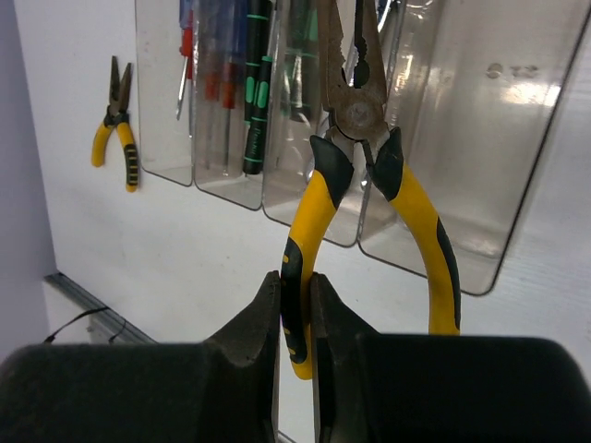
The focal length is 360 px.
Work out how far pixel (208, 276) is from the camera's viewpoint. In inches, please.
about 16.5 in

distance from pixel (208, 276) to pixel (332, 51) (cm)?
about 34.8 cm

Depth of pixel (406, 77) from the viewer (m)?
about 0.242 m

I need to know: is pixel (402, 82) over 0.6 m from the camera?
no

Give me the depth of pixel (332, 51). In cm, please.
about 11.2 cm

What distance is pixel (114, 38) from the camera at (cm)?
about 42.8 cm

